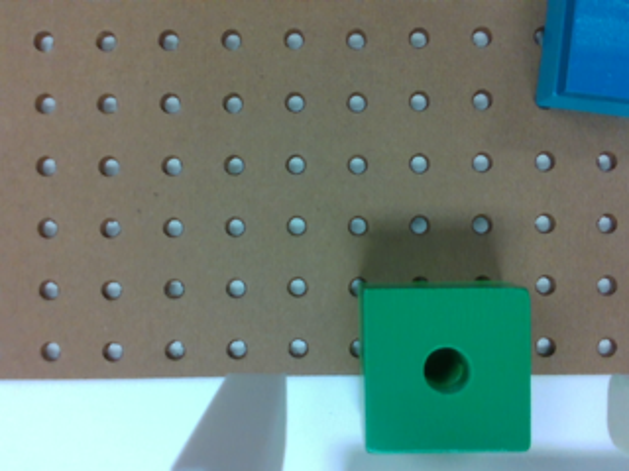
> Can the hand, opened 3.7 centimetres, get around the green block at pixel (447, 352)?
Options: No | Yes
No
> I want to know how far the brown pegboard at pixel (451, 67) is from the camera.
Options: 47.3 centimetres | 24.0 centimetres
24.0 centimetres
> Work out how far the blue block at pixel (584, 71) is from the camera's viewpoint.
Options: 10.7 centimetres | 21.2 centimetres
21.2 centimetres
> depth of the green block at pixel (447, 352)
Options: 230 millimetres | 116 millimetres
230 millimetres
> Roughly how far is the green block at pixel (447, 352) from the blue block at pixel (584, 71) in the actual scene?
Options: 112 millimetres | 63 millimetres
112 millimetres
